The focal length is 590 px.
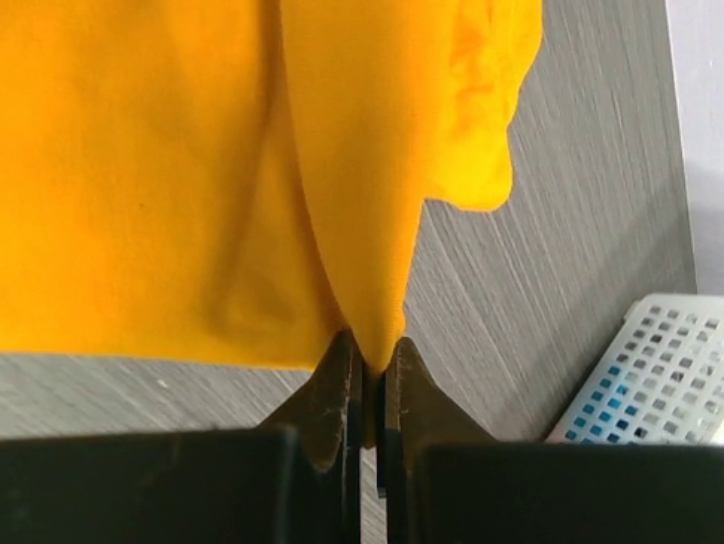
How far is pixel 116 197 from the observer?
0.17 metres

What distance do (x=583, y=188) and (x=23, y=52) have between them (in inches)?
11.02

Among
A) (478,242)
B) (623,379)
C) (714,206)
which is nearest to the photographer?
(478,242)

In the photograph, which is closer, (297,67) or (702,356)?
(297,67)

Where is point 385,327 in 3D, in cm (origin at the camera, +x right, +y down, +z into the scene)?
(0.6, 1.3, 14.2)

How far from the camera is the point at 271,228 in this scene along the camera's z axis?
192 mm

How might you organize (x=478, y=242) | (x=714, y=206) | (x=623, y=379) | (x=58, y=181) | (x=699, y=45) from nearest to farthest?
(x=58, y=181)
(x=478, y=242)
(x=699, y=45)
(x=623, y=379)
(x=714, y=206)

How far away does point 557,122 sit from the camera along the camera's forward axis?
0.30 m

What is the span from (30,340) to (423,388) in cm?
13.0

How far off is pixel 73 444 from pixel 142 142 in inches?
6.16

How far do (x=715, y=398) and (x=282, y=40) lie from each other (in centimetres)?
29.6

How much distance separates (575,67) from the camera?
296mm

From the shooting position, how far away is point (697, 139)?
374 millimetres

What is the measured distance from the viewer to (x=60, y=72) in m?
0.16

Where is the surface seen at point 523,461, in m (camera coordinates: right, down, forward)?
(0.009, 0.011, 0.033)

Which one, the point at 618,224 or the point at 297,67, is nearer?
the point at 297,67

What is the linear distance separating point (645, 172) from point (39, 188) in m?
0.34

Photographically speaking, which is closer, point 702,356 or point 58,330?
point 58,330

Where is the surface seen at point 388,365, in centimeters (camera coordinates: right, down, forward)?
(0.5, 1.8, 11.5)

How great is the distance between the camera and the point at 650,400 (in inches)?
13.63

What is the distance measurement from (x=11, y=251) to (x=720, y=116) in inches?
14.99

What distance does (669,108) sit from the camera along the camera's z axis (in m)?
0.36

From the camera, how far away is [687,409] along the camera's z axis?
1.066 ft
